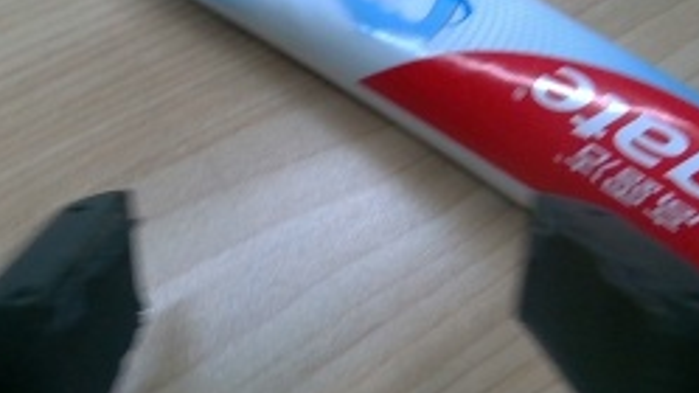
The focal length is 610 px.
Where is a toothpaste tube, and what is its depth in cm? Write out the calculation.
Position in the image: (557, 116)
Endpoints: (475, 172), (566, 17)
Size in pixels = √((566 − 475)² + (172 − 17)²) = 180 px
Real size ≈ 3.7 cm
Depth = focal length × real size ÷ size in pixels = 610 × 3.7 ÷ 180 = 12.5 cm
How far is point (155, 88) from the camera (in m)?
0.150
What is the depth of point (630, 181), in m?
0.117
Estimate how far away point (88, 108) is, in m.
0.148
